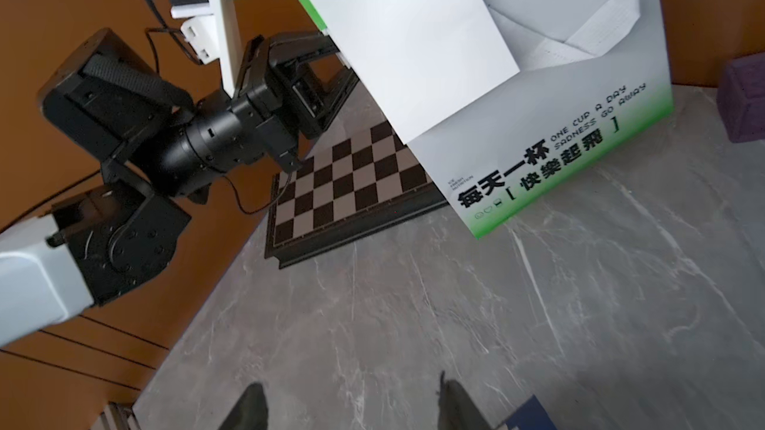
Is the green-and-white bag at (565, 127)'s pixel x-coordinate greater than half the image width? yes
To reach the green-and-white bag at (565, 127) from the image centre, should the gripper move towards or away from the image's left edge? away from
